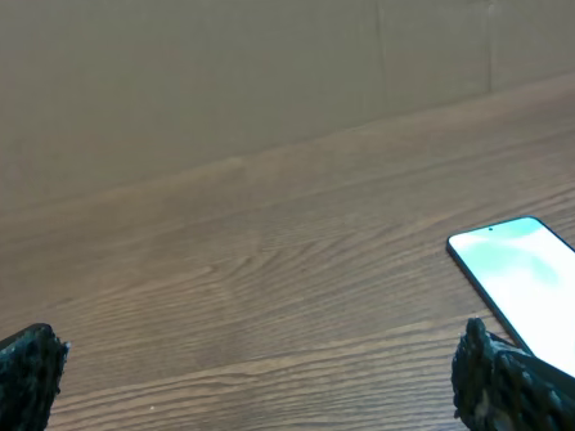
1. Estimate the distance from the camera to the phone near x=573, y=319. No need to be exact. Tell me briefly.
Looks like 26 centimetres.
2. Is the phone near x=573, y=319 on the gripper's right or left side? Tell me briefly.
The phone near x=573, y=319? right.
